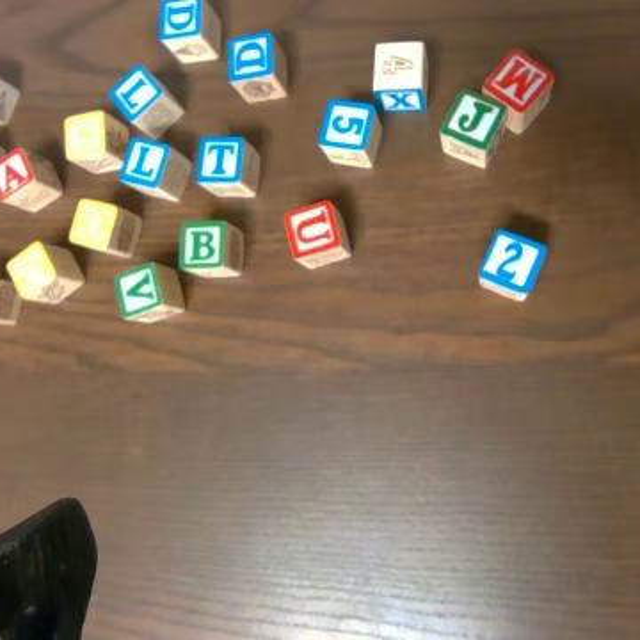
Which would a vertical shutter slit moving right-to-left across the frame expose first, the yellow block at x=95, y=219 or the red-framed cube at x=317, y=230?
The red-framed cube.

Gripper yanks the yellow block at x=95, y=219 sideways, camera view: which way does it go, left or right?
Right.

